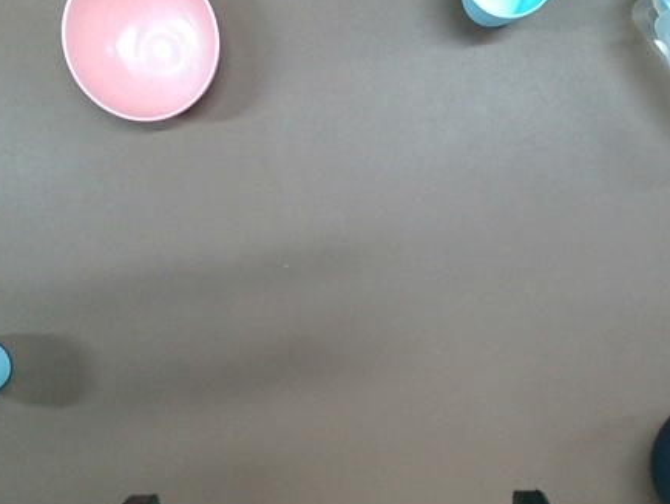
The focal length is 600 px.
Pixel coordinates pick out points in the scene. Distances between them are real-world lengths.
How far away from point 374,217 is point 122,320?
0.908ft

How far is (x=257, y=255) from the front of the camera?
600mm

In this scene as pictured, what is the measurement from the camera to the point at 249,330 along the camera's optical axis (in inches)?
24.09

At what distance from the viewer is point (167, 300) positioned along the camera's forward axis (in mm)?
614

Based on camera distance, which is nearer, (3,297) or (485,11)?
(485,11)

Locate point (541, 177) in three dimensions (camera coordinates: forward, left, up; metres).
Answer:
(0.568, -0.199, 0.072)

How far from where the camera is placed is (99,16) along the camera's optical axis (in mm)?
542

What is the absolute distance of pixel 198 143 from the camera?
0.588m

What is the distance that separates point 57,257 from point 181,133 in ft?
0.584

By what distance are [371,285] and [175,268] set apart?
196 millimetres

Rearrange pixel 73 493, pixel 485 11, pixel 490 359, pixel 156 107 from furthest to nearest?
pixel 73 493, pixel 490 359, pixel 156 107, pixel 485 11

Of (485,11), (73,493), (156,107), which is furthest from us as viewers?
(73,493)

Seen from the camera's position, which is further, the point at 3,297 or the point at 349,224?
the point at 3,297

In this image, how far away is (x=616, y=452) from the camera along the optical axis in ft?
1.981

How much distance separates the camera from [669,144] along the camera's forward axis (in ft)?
1.819

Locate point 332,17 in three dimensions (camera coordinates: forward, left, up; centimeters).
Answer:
(56.2, 0.1, 21.5)

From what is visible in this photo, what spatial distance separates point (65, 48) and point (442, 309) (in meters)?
0.409

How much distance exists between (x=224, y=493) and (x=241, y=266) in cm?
25.1

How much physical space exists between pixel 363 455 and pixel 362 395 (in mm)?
68

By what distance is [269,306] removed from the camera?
1.990 feet

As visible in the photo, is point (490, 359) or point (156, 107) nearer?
point (156, 107)

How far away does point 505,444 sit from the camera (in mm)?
611

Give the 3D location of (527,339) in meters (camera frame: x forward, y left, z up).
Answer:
(0.592, -0.196, -0.089)
